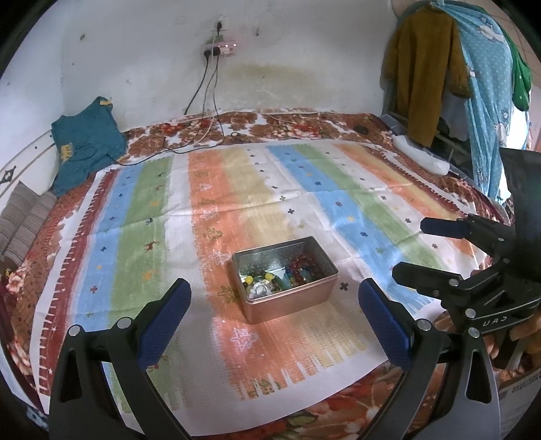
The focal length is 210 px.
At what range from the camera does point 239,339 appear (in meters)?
0.257

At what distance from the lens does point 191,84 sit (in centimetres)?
85.1

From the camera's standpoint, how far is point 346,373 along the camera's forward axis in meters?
0.211

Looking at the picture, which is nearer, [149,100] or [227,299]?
[227,299]

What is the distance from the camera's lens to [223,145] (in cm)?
81.2

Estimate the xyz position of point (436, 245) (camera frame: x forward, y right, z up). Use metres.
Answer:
(0.433, 0.438, -0.059)

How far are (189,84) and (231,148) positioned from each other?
0.515m

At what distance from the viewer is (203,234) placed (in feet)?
1.366

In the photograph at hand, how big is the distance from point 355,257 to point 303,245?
0.127m

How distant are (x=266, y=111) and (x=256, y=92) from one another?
0.414ft

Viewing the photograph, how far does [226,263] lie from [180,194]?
272 mm

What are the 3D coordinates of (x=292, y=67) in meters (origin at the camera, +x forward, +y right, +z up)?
(0.938, 0.102, 0.882)

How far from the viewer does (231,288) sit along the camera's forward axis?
32.5 centimetres

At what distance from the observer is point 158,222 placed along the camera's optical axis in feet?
1.407

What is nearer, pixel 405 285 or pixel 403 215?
pixel 405 285

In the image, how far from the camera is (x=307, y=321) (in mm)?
287

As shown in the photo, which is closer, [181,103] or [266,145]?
[266,145]

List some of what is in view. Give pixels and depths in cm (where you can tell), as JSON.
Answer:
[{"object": "teal garment", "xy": [86, 146]}, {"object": "open metal tin", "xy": [306, 300], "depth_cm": 29.0}, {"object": "striped cloth", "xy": [236, 210], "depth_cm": 48.9}]
